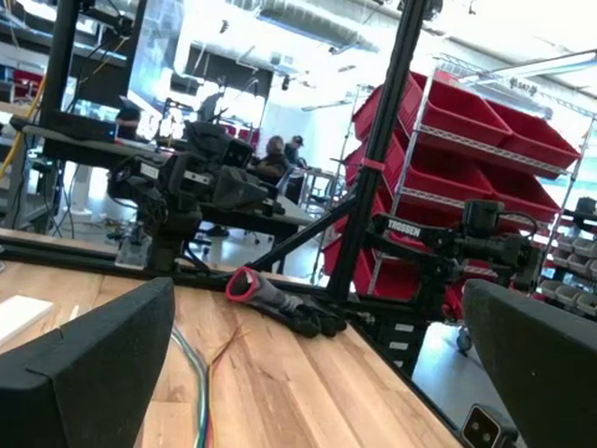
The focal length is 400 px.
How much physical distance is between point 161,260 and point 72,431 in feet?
2.260

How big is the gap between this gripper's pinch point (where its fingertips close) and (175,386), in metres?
0.382

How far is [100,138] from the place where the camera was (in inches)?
36.55

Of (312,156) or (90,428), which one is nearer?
(90,428)

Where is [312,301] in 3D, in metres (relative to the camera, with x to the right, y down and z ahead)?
(0.026, 0.148, 0.770)

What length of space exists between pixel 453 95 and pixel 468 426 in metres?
1.417

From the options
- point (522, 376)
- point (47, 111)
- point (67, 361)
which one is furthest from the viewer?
point (47, 111)

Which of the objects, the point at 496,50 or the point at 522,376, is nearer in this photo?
the point at 522,376

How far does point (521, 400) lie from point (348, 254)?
2.385 feet

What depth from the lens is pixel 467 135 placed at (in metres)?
1.550

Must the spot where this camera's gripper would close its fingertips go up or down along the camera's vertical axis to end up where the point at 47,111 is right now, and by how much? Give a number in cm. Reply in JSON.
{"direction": "up", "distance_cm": 28.0}

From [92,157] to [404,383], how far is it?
817mm

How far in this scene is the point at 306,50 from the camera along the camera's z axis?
4495 mm

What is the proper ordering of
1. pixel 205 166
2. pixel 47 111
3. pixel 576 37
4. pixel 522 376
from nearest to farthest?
1. pixel 522 376
2. pixel 205 166
3. pixel 47 111
4. pixel 576 37

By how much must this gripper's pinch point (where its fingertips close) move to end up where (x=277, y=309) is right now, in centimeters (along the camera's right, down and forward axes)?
(-4.3, 12.7, 58.5)

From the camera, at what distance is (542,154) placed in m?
1.634

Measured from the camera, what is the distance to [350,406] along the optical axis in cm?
48.9

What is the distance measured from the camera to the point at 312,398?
480 millimetres

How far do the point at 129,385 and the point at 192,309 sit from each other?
0.564 m

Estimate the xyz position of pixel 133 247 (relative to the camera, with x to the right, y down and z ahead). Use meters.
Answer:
(-0.303, 0.042, 0.728)

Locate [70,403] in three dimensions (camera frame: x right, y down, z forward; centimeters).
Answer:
(-3.5, 2.8, 6.1)

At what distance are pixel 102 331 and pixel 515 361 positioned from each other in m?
0.083

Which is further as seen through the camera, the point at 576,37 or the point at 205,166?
the point at 576,37

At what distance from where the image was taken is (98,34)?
0.978m

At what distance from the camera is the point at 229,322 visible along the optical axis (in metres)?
0.608

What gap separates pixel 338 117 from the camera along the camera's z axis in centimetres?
451.8

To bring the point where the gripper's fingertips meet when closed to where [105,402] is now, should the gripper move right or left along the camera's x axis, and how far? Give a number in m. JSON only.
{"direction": "left", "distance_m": 0.041}
